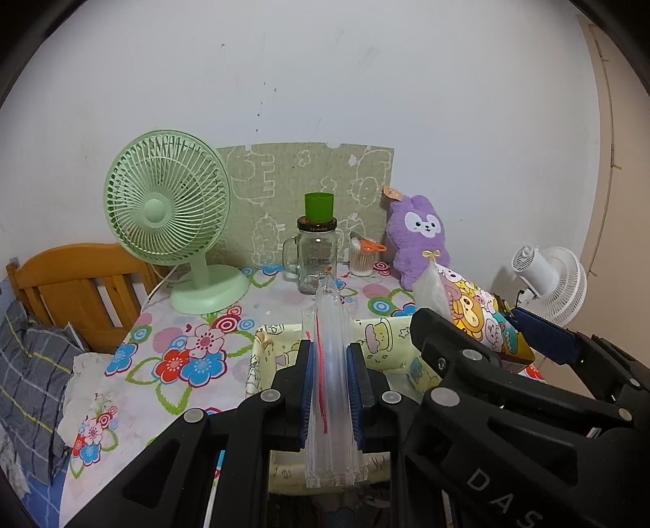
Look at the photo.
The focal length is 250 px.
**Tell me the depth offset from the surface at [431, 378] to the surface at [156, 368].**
The offset in depth of the surface at [156, 368] relative to the surface at [431, 378] is 5 cm.

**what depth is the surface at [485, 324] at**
Measured from the camera, the surface at [485, 324] is 10 cm away.

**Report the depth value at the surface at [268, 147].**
Seen from the camera, the surface at [268, 147] lies at a depth of 46 cm.

